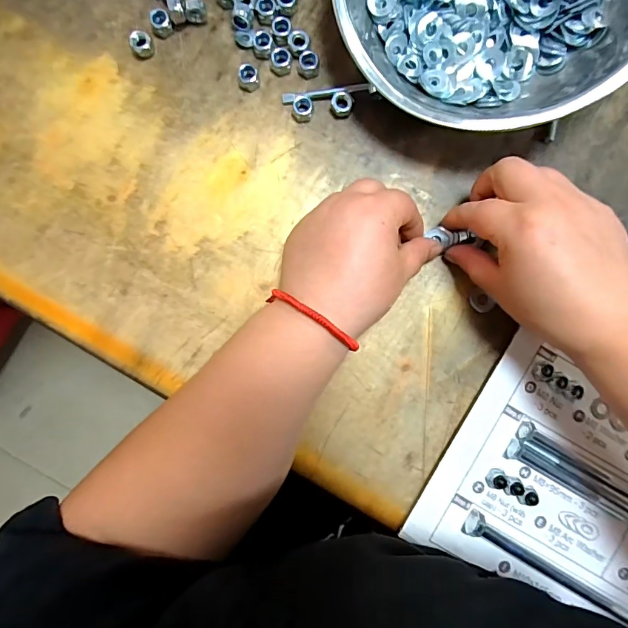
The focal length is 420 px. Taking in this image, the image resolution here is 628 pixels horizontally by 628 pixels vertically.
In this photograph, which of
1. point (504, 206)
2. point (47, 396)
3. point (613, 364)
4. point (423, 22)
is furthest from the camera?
point (47, 396)

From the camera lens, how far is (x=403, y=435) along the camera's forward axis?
1.041ft

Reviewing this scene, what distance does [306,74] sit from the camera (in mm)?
321

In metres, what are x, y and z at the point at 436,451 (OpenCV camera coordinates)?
(0.092, 0.103, 0.316)

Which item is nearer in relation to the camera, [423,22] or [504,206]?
[504,206]

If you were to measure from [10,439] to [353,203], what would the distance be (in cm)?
116.6

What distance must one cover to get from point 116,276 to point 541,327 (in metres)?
0.295

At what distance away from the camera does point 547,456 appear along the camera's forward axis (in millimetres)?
304

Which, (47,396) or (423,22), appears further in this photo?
(47,396)

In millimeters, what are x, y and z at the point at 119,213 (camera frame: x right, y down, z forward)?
(-148, -76, 319)

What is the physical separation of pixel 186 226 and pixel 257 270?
0.064m

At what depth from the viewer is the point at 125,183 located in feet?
1.051

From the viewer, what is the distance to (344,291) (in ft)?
0.799

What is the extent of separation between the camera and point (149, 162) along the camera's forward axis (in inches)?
12.67

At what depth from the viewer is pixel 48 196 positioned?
1.048ft

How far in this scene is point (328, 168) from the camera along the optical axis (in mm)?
319

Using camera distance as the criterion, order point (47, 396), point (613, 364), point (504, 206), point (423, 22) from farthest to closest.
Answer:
point (47, 396), point (423, 22), point (504, 206), point (613, 364)

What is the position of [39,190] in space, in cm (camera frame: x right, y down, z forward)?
(-20.9, -9.4, 32.0)

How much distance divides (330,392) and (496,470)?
133mm

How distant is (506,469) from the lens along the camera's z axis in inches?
12.24

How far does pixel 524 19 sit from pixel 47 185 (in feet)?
1.218

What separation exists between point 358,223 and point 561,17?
22.0 centimetres

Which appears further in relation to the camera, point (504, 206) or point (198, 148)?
point (198, 148)
